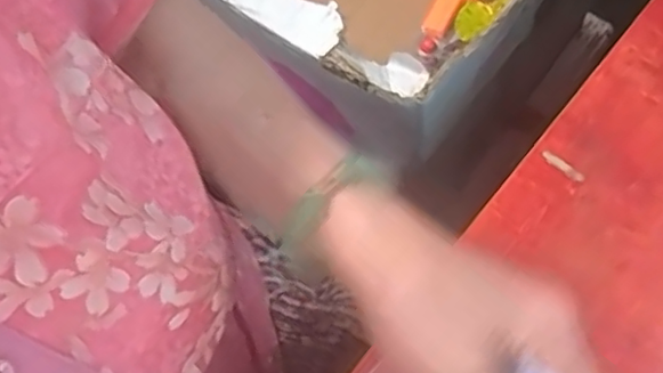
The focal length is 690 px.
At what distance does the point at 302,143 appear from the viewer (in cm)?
30.2

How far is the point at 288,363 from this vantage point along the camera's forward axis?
460mm

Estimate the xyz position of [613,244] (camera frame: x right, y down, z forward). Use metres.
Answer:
(0.138, 0.029, 0.329)

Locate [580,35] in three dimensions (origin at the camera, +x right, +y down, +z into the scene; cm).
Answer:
(29.9, -17.8, 82.5)

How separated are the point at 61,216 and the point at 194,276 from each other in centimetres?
7.1

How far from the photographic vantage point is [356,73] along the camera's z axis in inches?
17.96

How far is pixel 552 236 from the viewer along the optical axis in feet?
1.101

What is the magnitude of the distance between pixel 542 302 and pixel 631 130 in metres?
0.148

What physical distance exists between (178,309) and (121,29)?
12.9 cm

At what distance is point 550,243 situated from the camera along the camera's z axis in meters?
0.334

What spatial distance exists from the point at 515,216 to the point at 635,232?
59 mm

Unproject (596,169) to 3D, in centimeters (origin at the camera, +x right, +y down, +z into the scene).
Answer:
(13.5, -0.8, 34.5)

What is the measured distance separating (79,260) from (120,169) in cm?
4.7

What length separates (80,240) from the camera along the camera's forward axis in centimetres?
24.7

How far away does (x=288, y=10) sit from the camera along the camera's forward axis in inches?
18.84

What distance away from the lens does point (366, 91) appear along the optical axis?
0.452 m

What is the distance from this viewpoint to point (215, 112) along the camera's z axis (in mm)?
326

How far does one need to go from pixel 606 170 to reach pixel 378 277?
154mm
